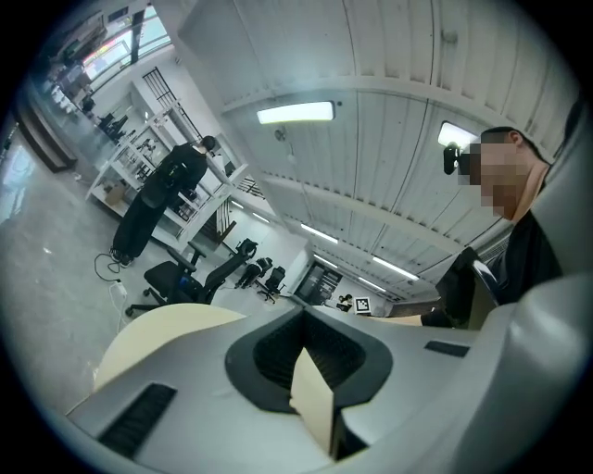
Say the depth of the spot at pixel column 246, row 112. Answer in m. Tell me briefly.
Depth: 2.03 m.
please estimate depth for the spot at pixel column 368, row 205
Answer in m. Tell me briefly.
Its depth is about 2.39 m.
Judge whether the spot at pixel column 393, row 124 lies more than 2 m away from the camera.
No
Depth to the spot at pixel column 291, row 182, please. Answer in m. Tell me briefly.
Roughly 3.22 m from the viewpoint.
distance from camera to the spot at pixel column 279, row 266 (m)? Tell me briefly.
Its depth is about 4.86 m.
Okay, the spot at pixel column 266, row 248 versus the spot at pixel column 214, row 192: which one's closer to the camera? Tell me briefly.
The spot at pixel column 214, row 192 is closer.
